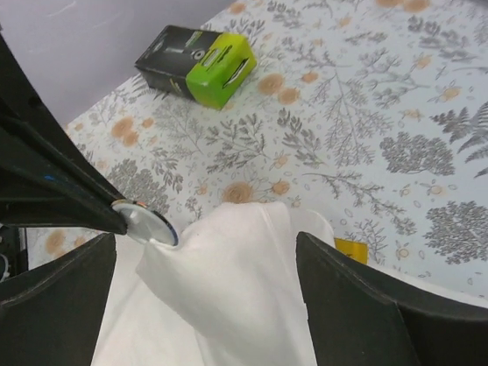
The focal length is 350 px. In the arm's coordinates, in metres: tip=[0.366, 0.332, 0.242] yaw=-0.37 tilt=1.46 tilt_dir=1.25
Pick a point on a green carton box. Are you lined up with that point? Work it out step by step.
Green carton box: at (201, 66)
Where the gripper would land if lowered vertically: (305, 336)
Gap right in the image: about -0.083 m
Gap up in the image: about 0.364 m
Image right, in the arm's axes = (cos(yaw), sin(yaw)) = (cos(-0.37), sin(-0.37)) = (0.932, -0.362)
Image up, in the arm's axes = (-sin(yaw), cos(yaw)) = (0.362, 0.932)
Move = gap right * image right + gap up * image up = -0.083 * (0.932, -0.362) + 0.364 * (0.362, 0.932) = (0.054, 0.369) m
Goal = tip + move = (0.366, 0.332) + (0.054, 0.369) = (0.420, 0.701) m
Distance to move = sqrt(0.054^2 + 0.369^2) = 0.373 m
Lined up (within 0.02 m)? 0.373 >= 0.02, so no
